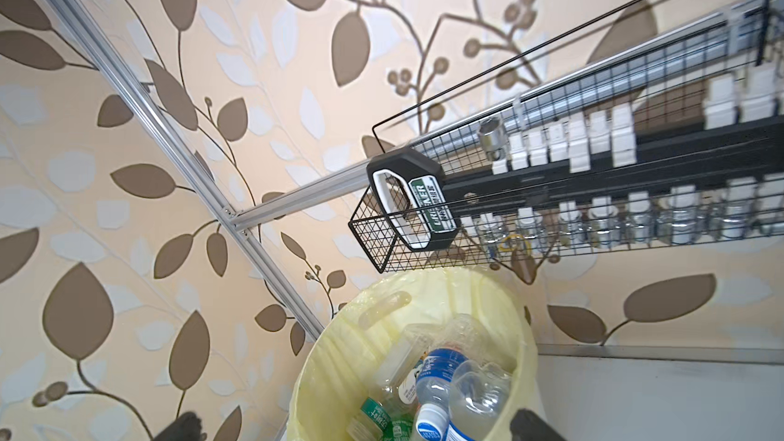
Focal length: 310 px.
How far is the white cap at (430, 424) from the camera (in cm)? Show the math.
Actual size ~ 3.8 cm
Endpoints: (426, 439), (437, 405)
Apparent size = sqrt((437 - 426)**2 + (439 - 405)**2) = 36 px
Distance = focal length * actual size / apparent size = 310 * 3.8 / 36 = 32.7 cm
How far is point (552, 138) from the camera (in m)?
0.25
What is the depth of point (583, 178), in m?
0.24
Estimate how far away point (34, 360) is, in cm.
49.8
